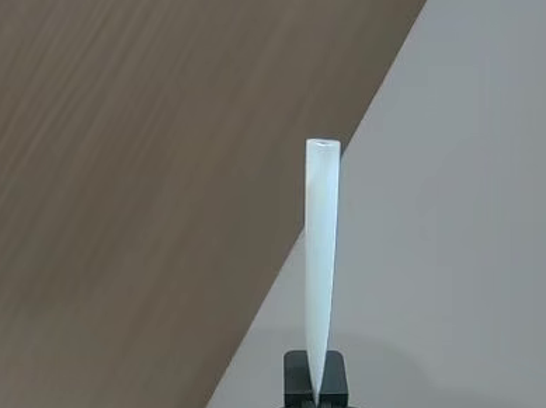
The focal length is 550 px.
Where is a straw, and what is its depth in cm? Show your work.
Location: (320, 258)
Endpoints: (317, 396), (323, 139)
Size in pixels = √((323 - 317)² + (396 - 139)²) = 257 px
Real size ≈ 7.3 cm
Distance = focal length × real size / size in pixels = 550 × 7.3 / 257 = 15.6 cm
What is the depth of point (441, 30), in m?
0.682
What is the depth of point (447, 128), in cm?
67.5
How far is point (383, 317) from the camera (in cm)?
68.7
